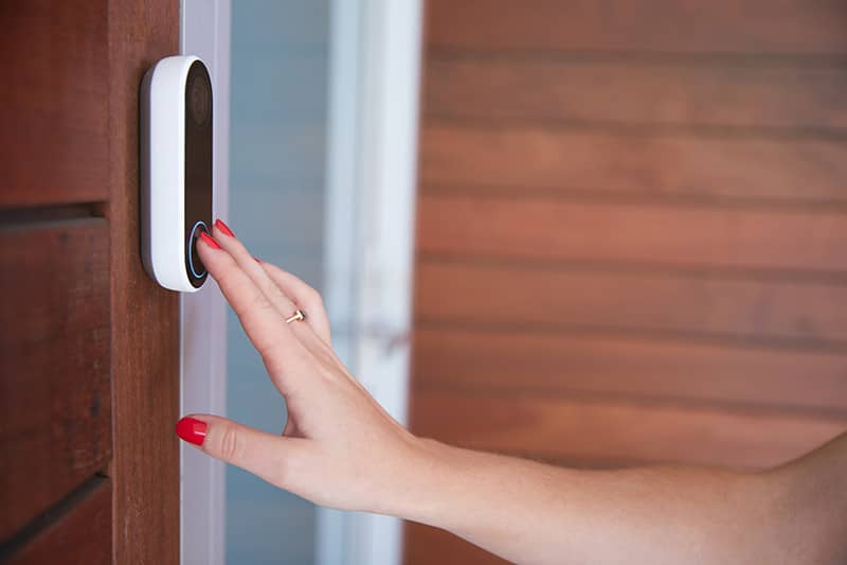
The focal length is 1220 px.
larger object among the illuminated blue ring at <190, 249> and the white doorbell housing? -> white doorbell housing
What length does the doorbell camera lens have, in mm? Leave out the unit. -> 28
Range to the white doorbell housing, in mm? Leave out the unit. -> 647
